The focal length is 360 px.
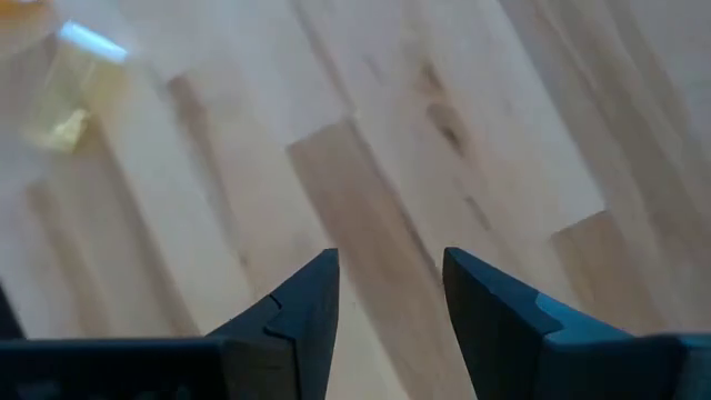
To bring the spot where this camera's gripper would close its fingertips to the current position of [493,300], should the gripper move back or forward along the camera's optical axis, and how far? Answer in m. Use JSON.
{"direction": "back", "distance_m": 0.034}

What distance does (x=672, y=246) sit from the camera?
0.174 m

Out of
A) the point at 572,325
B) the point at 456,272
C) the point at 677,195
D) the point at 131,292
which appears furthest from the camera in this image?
the point at 131,292

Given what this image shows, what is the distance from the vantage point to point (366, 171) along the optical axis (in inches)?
7.33

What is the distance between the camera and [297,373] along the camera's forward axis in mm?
59

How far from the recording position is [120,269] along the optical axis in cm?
19.8

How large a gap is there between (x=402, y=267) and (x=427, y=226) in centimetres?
2.4

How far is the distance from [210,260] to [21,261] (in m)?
0.112

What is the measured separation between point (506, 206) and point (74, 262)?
23.7cm

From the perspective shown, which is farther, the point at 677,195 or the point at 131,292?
the point at 131,292

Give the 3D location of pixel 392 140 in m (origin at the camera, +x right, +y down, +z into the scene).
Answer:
(0.015, -0.030, 0.185)

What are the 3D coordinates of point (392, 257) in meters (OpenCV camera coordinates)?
(0.015, 0.029, 0.185)

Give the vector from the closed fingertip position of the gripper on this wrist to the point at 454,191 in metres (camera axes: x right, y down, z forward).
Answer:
(0.036, -0.023, 0.073)

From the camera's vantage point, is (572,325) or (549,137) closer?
(572,325)

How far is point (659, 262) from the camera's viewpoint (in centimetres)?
17.4

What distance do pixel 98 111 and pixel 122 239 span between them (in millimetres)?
72

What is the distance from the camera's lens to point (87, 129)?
0.199m

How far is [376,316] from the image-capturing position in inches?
7.33

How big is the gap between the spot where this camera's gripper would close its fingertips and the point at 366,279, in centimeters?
8.1

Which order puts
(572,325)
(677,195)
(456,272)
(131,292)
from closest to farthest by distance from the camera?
(572,325), (456,272), (677,195), (131,292)

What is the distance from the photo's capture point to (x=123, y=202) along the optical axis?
198mm

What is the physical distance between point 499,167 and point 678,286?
0.339 ft

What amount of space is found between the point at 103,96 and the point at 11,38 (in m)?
0.065

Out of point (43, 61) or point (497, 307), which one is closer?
point (497, 307)

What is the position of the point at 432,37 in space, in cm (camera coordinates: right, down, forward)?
(3.6, -8.3, 18.3)

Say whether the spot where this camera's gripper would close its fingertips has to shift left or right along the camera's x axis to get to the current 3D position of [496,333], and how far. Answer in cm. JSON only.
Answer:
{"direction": "right", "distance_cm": 1.7}

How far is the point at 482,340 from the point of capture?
0.265 feet
